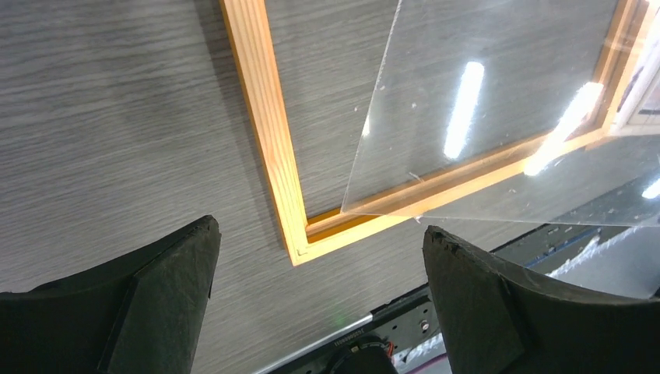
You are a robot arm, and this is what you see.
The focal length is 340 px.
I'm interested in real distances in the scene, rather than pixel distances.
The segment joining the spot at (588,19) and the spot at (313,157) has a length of 252 millimetres.
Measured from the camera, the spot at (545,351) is 67 millimetres away.
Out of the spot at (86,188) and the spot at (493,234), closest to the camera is the spot at (86,188).
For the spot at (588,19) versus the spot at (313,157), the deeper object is the spot at (588,19).
